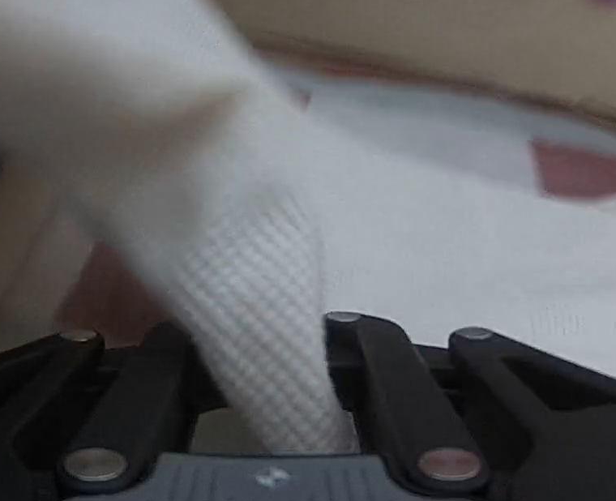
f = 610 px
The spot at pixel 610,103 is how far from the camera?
38.7 centimetres.
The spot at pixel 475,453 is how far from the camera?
6.8 centimetres.
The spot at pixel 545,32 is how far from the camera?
35.9 centimetres.
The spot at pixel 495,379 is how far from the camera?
8.6 centimetres.
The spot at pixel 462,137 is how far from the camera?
36.3 centimetres.
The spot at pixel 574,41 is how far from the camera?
36.0 centimetres.
